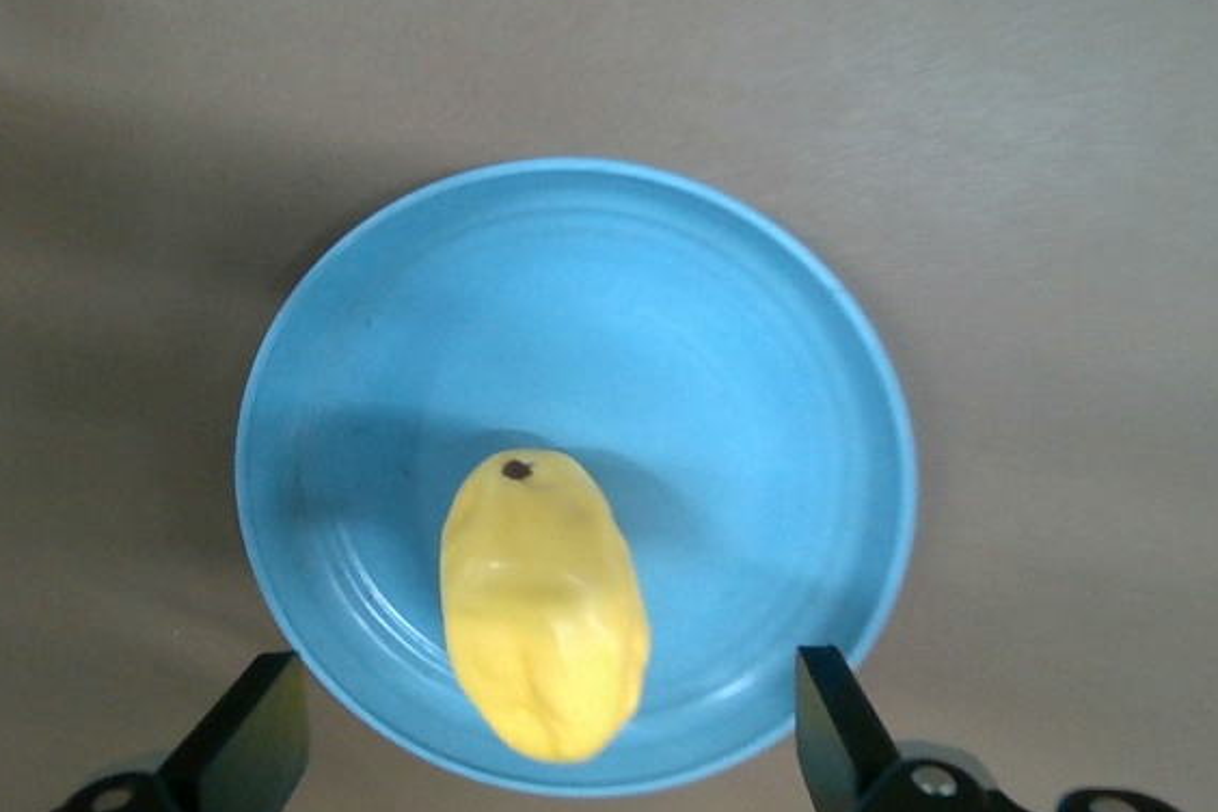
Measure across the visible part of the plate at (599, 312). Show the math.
Real size ≈ 19.6 cm
Edge pixels: (346, 704), (804, 246)
Size in pixels = sqrt((804 - 346)^2 + (704 - 246)^2) = 648 px
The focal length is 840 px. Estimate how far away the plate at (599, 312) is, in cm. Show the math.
Distance from the camera = focal length * real size / size in pixels = 840 * 19.6 / 648 = 25.4 cm
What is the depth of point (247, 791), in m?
0.125
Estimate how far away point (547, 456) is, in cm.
22.6
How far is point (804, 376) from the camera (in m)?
0.242
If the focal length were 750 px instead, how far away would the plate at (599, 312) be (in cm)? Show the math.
Distance from the camera = focal length * real size / size in pixels = 750 * 19.6 / 648 = 22.7 cm
